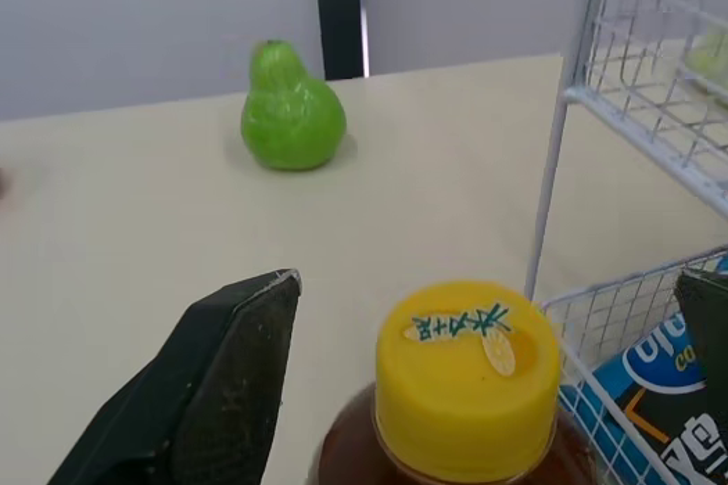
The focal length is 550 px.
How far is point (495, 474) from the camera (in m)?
0.079
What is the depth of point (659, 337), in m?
0.199
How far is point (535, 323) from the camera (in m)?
0.084
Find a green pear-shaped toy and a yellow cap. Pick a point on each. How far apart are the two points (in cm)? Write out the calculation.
Green pear-shaped toy: pixel (294, 117), depth: about 37.3 cm
Yellow cap: pixel (466, 351), depth: about 7.9 cm
Difference across the image: about 14.4 cm
Depth difference = 37.3 - 7.9 = 29.4 cm
Distance = sqrt(difference across the image^2 + depth difference^2) = sqrt(14.4^2 + 29.4^2) = 32.7 cm
